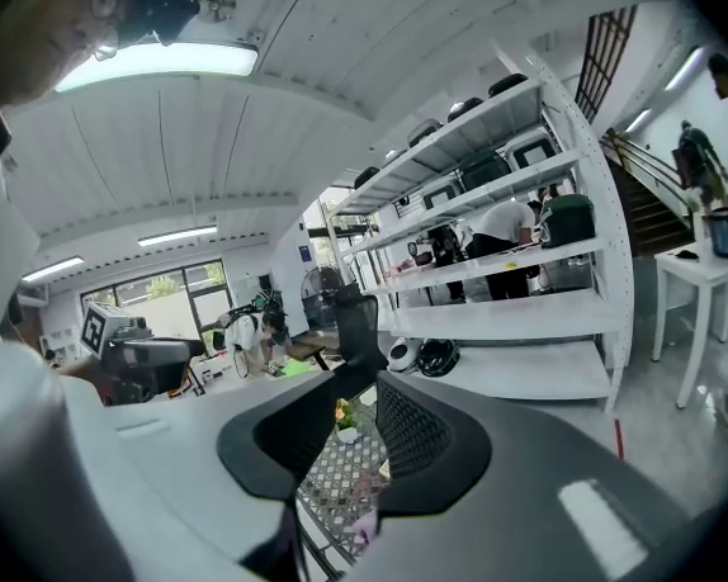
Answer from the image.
Determine whether the spot at (184, 292) or the spot at (482, 170) is closer to the camera. Answer in a sentence. -> Between the spot at (184, 292) and the spot at (482, 170), the lens is nearest to the spot at (482, 170).
How far is the spot at (266, 266) from where the picture was taken? Answer in feet. Answer in a sentence. -> The z-distance from the camera to the spot at (266, 266) is 14.6 ft.
farther from camera: the spot at (397, 289) or the spot at (414, 351)? Answer in a sentence. -> Between the spot at (397, 289) and the spot at (414, 351), the greater distance from the camera belongs to the spot at (414, 351).
From where the camera sits, does the spot at (199, 386) lie nearer than the spot at (346, 219)? Reply YES or NO. -> YES
What's the as-the-crow-flies distance from the spot at (199, 386) to the spot at (184, 292)? Answer in feet. Answer in a sentence. -> Between the spot at (199, 386) and the spot at (184, 292), the distance is 7.4 ft.
The spot at (346, 219) and the spot at (414, 351): distance? Answer in feet. Answer in a sentence. -> From the spot at (346, 219) to the spot at (414, 351) it is 19.0 ft.
Roughly how far is the spot at (266, 266) from the spot at (397, 289) in the actual scene? Answer in feet. Answer in a sentence. -> The direct distance between the spot at (266, 266) and the spot at (397, 289) works out to 13.5 ft.
